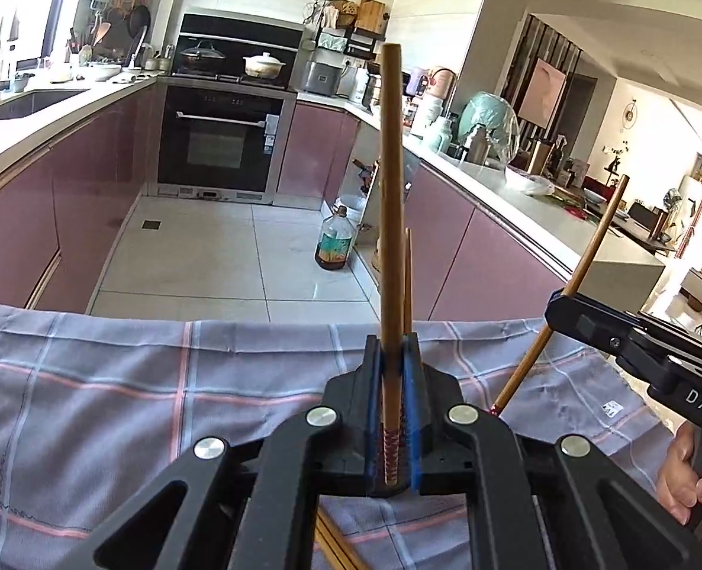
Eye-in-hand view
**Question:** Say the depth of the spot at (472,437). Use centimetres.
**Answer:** I'd estimate 7.1 centimetres.

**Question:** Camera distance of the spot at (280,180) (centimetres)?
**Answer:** 236.7 centimetres or so.

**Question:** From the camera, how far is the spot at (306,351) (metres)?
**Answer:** Close to 0.396 metres.

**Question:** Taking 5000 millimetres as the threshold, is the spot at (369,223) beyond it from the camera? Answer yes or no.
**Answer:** No

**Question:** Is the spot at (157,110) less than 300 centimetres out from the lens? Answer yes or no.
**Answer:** Yes

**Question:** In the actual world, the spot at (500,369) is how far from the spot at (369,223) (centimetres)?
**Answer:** roughly 156.4 centimetres

